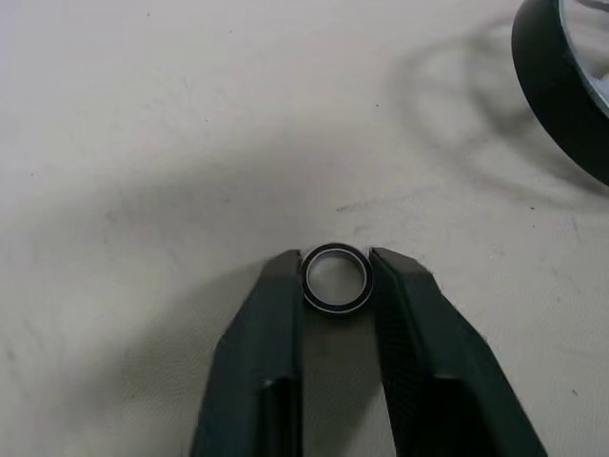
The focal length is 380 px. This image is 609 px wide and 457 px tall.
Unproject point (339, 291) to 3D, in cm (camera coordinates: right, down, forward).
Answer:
(0.9, 1.6, 10.3)

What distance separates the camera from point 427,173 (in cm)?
11.7

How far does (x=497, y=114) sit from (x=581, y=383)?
85 mm

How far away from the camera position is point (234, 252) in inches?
4.09

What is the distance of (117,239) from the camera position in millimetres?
105

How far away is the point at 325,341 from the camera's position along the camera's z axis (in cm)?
9.5

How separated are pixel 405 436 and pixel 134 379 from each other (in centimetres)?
6.3

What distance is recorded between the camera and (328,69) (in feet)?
0.439

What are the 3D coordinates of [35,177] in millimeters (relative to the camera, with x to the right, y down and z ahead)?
(-83, -17, 114)

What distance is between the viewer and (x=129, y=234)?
0.106m

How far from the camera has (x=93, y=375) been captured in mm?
90

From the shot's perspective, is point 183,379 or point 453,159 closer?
point 183,379

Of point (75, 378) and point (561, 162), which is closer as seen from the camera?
point (75, 378)

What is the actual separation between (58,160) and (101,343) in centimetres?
6.2

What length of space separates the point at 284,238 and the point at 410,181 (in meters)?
0.043

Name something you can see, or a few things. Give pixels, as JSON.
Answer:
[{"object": "small dark ring", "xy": [334, 278]}]

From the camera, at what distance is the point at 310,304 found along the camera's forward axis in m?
0.100
